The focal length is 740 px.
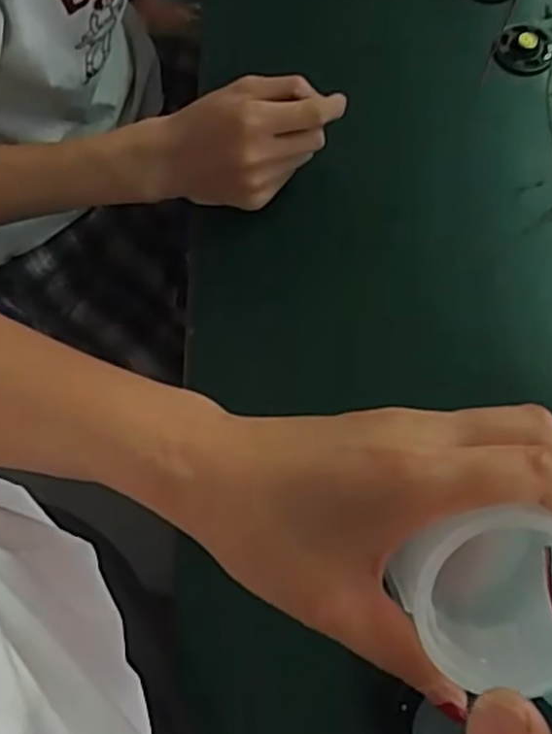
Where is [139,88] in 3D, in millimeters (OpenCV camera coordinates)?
(-137, -280, 724)

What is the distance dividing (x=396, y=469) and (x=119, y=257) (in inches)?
21.76

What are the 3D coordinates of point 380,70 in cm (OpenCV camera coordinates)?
(8.5, -24.1, 58.7)

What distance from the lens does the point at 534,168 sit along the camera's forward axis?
547mm

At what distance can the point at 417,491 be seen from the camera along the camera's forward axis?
0.738 ft

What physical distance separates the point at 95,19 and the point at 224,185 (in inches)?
6.77

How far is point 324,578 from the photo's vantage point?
0.23 meters

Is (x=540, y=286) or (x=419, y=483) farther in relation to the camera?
(x=540, y=286)

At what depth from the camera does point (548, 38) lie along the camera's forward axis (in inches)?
23.16

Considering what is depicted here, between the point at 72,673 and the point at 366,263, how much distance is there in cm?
39.6

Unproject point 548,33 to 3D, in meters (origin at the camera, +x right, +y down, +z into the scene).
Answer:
(0.223, -0.272, 0.592)

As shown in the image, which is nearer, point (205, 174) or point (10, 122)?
point (205, 174)

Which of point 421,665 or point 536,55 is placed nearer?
point 421,665

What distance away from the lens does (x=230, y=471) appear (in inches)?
9.52

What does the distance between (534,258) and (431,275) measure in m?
0.07

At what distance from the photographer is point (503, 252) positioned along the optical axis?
543mm

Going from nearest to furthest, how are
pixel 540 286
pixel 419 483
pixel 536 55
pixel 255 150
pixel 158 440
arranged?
1. pixel 419 483
2. pixel 158 440
3. pixel 255 150
4. pixel 540 286
5. pixel 536 55

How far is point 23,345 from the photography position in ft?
0.94

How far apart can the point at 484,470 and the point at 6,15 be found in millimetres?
402

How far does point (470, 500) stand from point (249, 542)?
70mm

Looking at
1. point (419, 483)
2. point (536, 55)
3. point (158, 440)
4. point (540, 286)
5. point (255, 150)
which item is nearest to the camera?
point (419, 483)

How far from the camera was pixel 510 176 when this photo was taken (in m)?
0.55

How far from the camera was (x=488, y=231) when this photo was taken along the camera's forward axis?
550 mm
